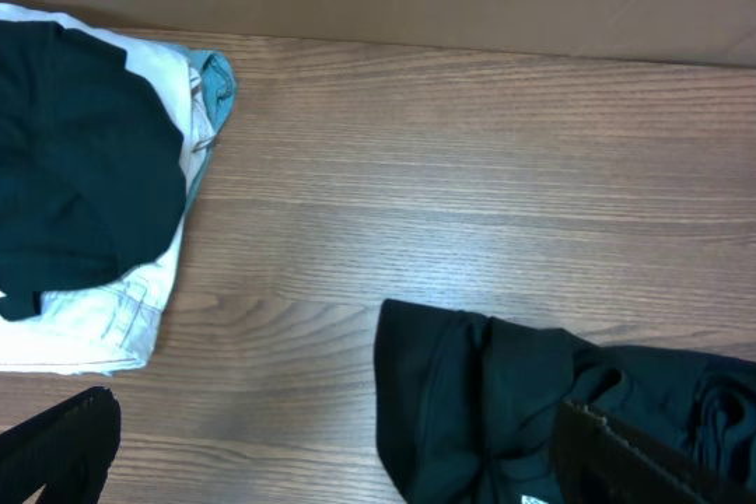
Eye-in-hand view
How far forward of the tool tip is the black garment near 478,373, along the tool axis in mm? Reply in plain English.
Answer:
Roughly 211 mm ahead of the tips.
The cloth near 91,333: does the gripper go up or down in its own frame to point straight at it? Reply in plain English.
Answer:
To aim directly at the cloth near 91,333, the end effector must shift, in its own frame, down.
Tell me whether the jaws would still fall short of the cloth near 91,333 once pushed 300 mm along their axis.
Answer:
No.
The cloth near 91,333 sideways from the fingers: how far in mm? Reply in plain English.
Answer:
168 mm to the left, more or less.
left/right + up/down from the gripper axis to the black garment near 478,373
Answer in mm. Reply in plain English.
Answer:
You'd move 112 mm to the right and 172 mm down.
